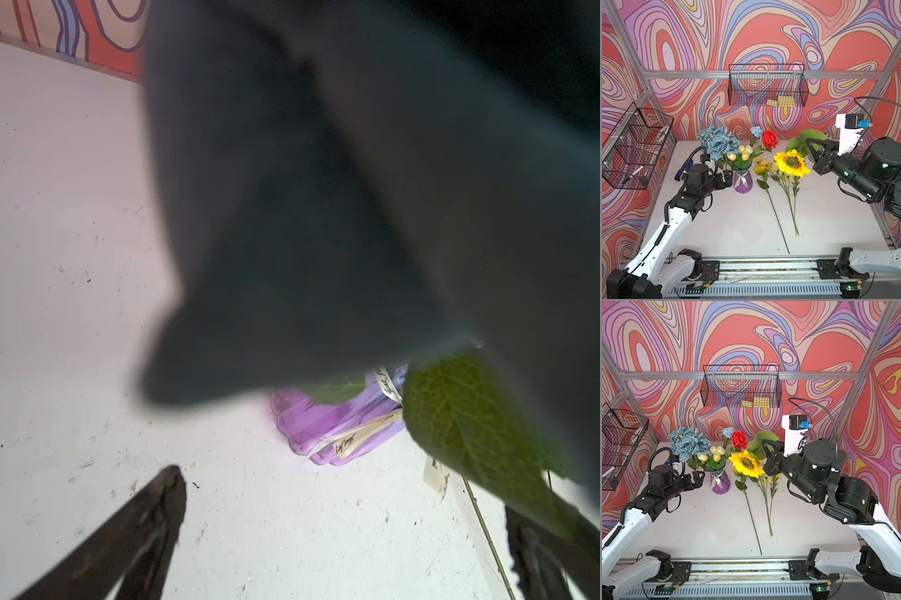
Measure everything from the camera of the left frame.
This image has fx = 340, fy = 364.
i need the depth for point (89, 192)
Give it in metres.
=> In this image, the depth of point (89, 192) is roughly 0.351 m.
How much is the distance from point (89, 192) to point (230, 579) (metres)?
=> The segment joining point (89, 192) and point (230, 579) has a length of 0.341 m.
depth check: point (545, 542) vs point (112, 484), which is farther
=> Of point (545, 542) and point (112, 484), the one with the larger depth is point (112, 484).
Find the depth of point (219, 548). Give it in metres.
=> The picture puts point (219, 548) at a depth of 0.262 m.
I'd like the distance from the camera to point (230, 579). Give it in metres.
=> Point (230, 579) has a depth from the camera of 0.256 m.
which one closer to camera, point (31, 481) or point (176, 498)?
=> Of point (176, 498) and point (31, 481), the one nearer the lens is point (176, 498).
Point (545, 542) and point (31, 481): distance (metres)?
=> The distance separating point (545, 542) and point (31, 481) is roughly 0.301 m.
